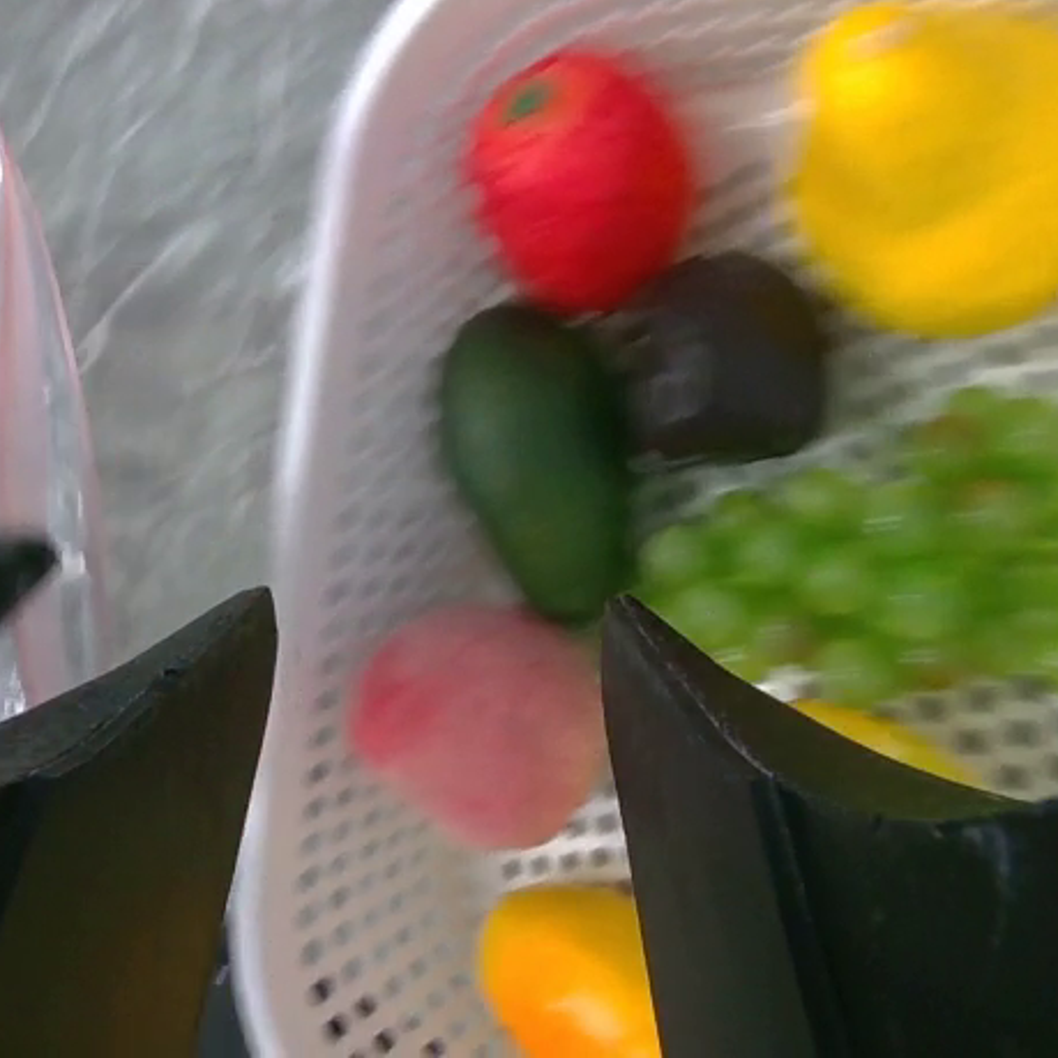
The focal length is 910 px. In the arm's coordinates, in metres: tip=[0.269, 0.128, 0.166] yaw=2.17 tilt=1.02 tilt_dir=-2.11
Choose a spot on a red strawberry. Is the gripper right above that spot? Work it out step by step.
Red strawberry: pixel (582, 171)
Spot straight below the gripper: (694, 573)
Offset right in the picture ≈ -0.017 m
Offset up in the picture ≈ 0.103 m
Picture right, in the arm's axes = (cos(yaw), sin(yaw)) = (cos(2.17), sin(2.17)) = (-0.564, 0.826)
Picture up, in the arm's axes = (-sin(yaw), cos(yaw)) = (-0.826, -0.564)
Move = offset right · picture right + offset up · picture up = -0.017 · (-0.564, 0.826) + 0.103 · (-0.826, -0.564) = (-0.075, -0.072) m
Target = tip + move = (0.269, 0.128) + (-0.075, -0.072) = (0.194, 0.056) m
Distance to move = √((-0.075)² + (-0.072)²) = 0.104 m
Lined up (within 0.02 m)? 0.104 ≥ 0.02, so no
